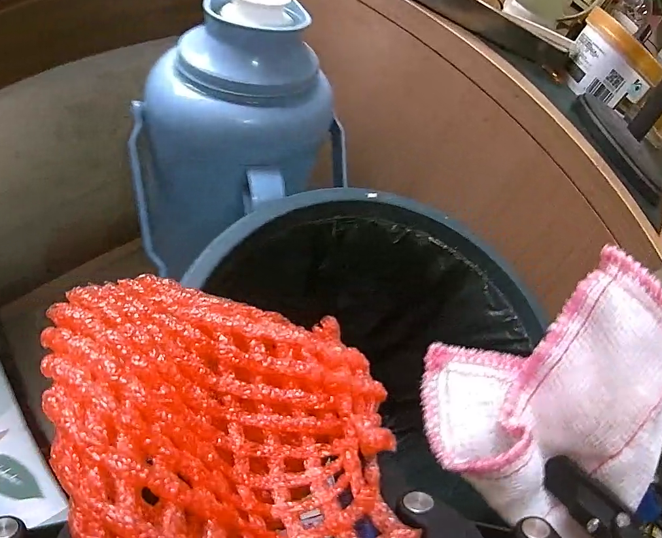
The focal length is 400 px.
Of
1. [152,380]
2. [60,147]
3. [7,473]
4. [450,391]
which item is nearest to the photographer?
[152,380]

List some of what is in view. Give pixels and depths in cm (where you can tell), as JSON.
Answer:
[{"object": "orange foam fruit net", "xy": [218, 457]}, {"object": "round blue trash bin", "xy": [336, 202], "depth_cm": 24.3}, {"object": "cloth", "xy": [591, 378], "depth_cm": 13.0}, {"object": "blue thermos jug", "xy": [238, 117], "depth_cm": 24.5}]

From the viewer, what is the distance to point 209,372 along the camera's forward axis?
0.083 meters

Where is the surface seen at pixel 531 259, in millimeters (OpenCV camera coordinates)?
(163, -13, 298)

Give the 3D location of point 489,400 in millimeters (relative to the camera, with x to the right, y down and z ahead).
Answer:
(66, 51, 149)

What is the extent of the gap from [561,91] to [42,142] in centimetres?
50.1

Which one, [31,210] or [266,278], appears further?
[31,210]

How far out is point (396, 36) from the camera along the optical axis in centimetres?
29.9

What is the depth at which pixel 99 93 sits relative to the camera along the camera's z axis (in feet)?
1.110

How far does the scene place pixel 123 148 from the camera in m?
0.423

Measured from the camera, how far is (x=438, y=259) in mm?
286

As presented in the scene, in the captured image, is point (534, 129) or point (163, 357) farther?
point (534, 129)

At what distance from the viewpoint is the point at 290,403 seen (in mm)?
89

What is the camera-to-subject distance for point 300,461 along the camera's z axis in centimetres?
8.1

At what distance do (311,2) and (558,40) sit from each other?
0.242m

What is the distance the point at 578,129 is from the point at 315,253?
22.2 centimetres

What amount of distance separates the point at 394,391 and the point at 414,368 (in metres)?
0.048

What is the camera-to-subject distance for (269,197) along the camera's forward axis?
0.873 ft
